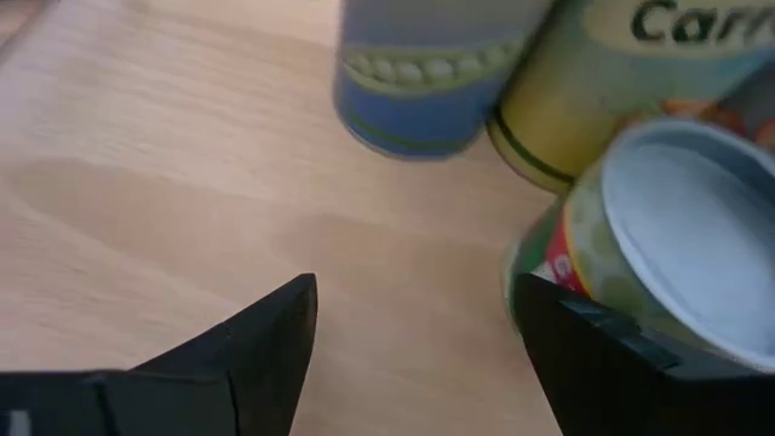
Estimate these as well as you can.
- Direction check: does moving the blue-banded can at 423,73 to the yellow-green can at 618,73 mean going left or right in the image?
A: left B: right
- B: right
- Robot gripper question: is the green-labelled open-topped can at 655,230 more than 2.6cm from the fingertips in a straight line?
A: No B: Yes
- B: Yes
